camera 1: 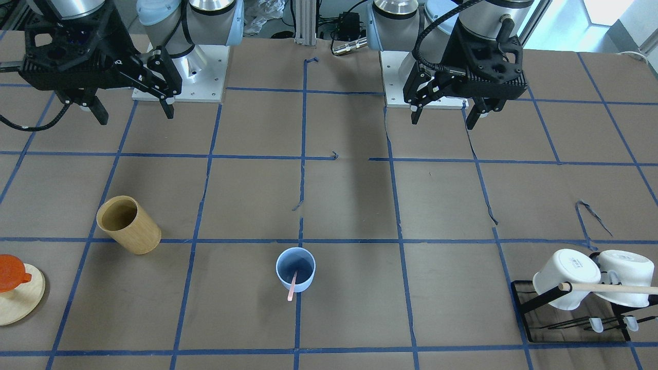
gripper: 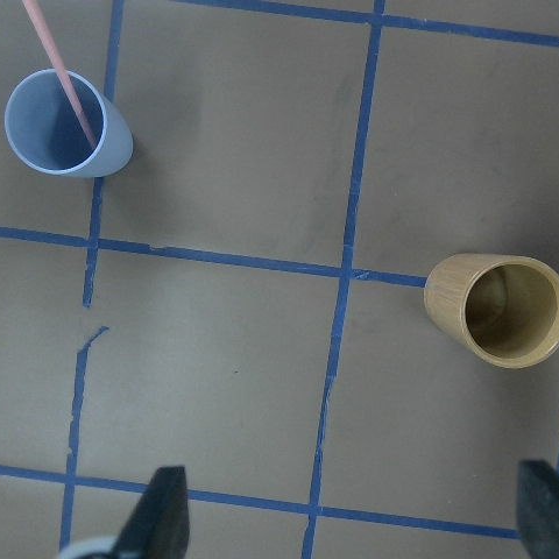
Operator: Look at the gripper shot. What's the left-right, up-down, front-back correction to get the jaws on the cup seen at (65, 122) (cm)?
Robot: left 23 / up 16 / forward 34
